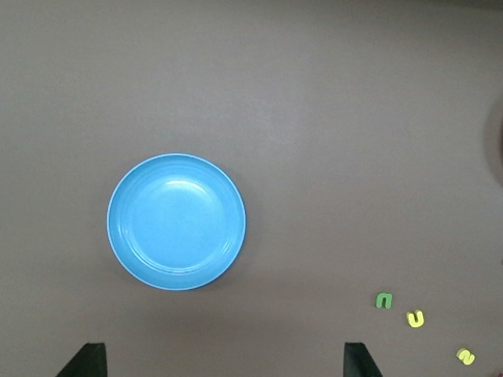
the blue plate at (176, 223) side relative to gripper (left/right) - left
